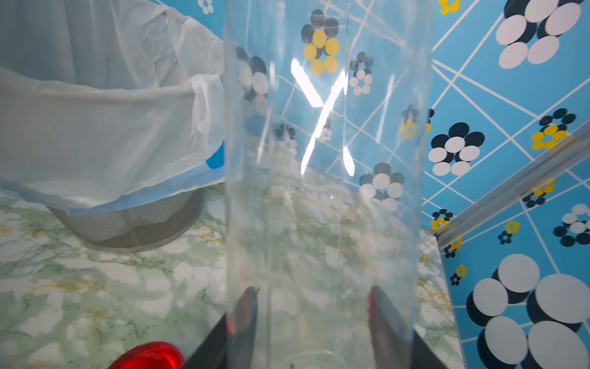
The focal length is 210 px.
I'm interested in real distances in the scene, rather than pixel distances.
Measure the straight-line distance from point <212, 53> to point <182, 144>. -> about 5.8 in
Measure the straight-line distance from point <535, 186> to point <519, 146>. -> about 4.1 in
Measure the straight-line distance from point <132, 149> to point <127, 214>. -> about 5.0 in
Find the depth of point <182, 144>. -> about 8.0 in
Which lies at the greater depth: point <212, 53> or point <535, 186>? -> point <535, 186>
